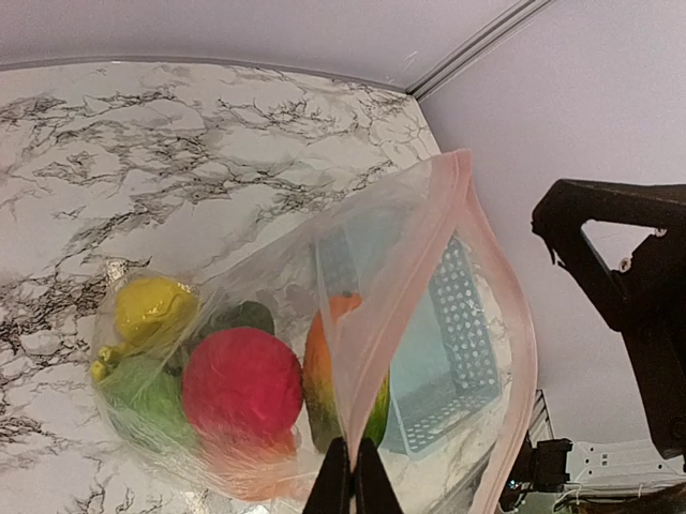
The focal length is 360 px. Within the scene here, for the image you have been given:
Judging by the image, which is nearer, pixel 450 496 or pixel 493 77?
pixel 450 496

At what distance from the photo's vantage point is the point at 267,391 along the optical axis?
194mm

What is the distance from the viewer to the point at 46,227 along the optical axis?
26.4 centimetres

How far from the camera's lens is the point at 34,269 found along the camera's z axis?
0.814 ft

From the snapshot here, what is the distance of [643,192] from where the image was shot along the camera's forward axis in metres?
0.077

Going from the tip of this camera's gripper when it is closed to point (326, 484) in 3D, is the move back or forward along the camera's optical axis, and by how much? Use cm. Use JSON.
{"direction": "back", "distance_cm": 2.4}

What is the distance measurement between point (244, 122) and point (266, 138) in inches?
1.46

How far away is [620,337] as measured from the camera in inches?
21.36

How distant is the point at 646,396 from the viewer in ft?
0.307

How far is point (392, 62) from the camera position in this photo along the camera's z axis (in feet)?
2.097

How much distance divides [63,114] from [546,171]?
0.762 meters

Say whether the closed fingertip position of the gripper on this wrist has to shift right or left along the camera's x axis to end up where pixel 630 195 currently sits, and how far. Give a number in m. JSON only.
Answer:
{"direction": "right", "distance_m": 0.074}

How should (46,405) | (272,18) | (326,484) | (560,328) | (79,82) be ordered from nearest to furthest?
(326,484)
(46,405)
(79,82)
(272,18)
(560,328)

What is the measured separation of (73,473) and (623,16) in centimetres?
98.1

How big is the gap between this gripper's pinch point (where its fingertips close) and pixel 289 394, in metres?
0.114

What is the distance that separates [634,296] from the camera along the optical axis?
0.103m

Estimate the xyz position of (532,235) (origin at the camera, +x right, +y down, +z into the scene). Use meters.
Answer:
(0.360, -0.057, 0.652)

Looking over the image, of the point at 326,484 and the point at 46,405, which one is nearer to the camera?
the point at 326,484

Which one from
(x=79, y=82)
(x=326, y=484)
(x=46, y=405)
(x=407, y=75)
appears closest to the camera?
(x=326, y=484)

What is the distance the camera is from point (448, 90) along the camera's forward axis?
2.353 feet

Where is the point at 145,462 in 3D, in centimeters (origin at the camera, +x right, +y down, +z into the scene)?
(-18.5, 17.9, 25.8)

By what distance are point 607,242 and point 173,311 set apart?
0.679 meters

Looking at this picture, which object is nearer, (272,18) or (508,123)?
(272,18)

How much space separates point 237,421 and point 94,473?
188 mm

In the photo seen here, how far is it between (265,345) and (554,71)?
2.255 ft

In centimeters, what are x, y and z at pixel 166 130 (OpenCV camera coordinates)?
(-21.8, -16.0, 37.4)

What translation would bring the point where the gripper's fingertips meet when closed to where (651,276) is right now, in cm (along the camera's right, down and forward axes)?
(10.6, -4.9, 0.4)
